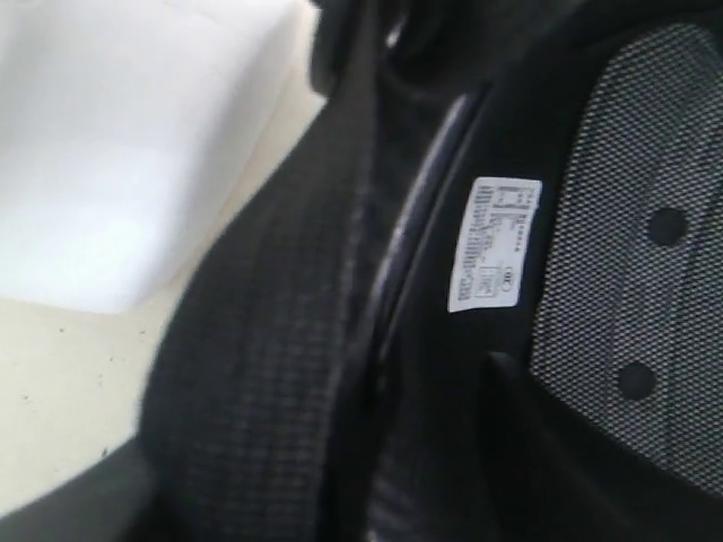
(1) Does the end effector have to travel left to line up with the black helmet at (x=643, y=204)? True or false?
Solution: false
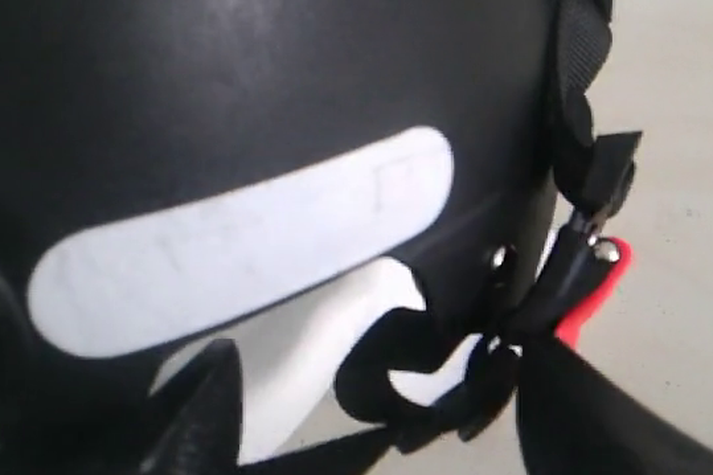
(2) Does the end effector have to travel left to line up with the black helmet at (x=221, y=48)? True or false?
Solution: true
